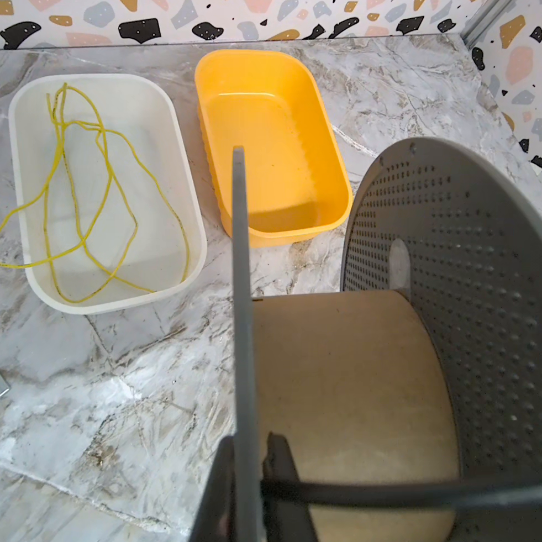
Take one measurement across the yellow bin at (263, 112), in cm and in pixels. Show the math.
True size: about 24.9 cm
Edge pixels: (249, 50), (295, 241)
Size in the image = sqrt((295 - 249)^2 + (241 - 50)^2) = 196 px
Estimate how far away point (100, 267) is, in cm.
40.0
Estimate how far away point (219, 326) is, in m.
0.42
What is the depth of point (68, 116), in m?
0.43
